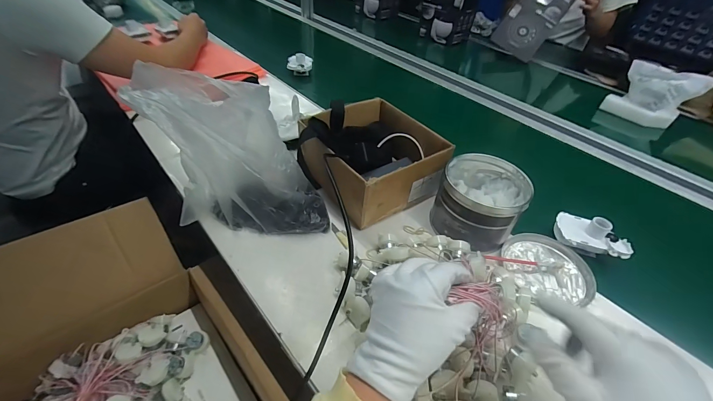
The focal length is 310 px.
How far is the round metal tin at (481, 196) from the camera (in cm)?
50.1
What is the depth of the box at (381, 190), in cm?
55.5
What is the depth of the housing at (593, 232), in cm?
50.4
